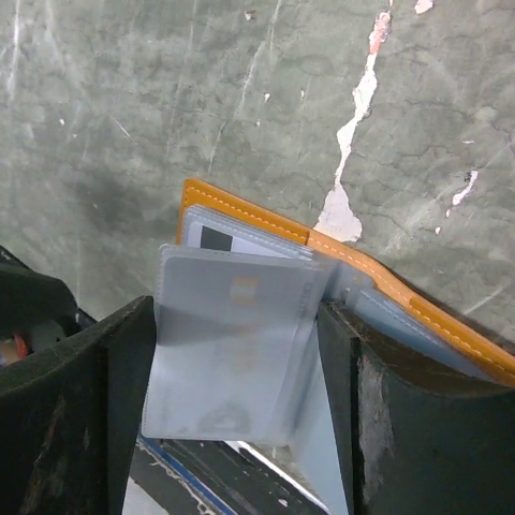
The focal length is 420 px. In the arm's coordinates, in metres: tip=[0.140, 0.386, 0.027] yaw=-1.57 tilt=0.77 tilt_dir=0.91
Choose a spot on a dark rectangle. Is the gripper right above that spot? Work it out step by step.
Dark rectangle: pixel (215, 240)
Going straight down, the gripper lands at: (246, 302)
Error right in the picture ≈ -0.020 m
Error up in the picture ≈ 0.016 m
Picture right, in the arm's axes = (cos(yaw), sin(yaw)) = (cos(-1.57), sin(-1.57)) = (0.001, -1.000)
Picture up, in the arm's axes = (-sin(yaw), cos(yaw)) = (1.000, 0.001)
Move = error right × picture right + error up × picture up = -0.020 × (0.001, -1.000) + 0.016 × (1.000, 0.001) = (0.016, 0.020) m
New position = tip + move = (0.140, 0.386) + (0.016, 0.020) = (0.156, 0.406) m
Distance to move = √(0.016² + 0.020²) = 0.026 m
Lined up (within 0.02 m)? 0.026 ≥ 0.02, so no
